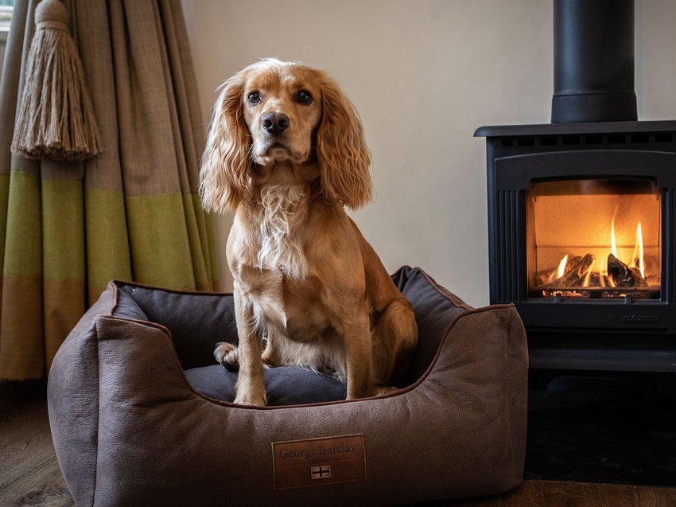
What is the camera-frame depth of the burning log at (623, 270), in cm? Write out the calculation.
Edges: (606, 273), (641, 273)
Real span parallel to the image plane ≈ 10.3 cm
Span in the image = 641 − 606 = 35 px
Focal length ≈ 770 px
Depth = focal length × real span / span in the image = 770 × 10.3 / 35 = 226.6 cm
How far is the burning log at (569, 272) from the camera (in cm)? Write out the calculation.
Edges: (546, 284), (594, 256)
Real span parallel to the image plane ≈ 16.7 cm
Span in the image = √((594 − 546)² + (284 − 256)²) = 56 px
Depth = focal length × real span / span in the image = 770 × 16.7 / 56 = 229.6 cm
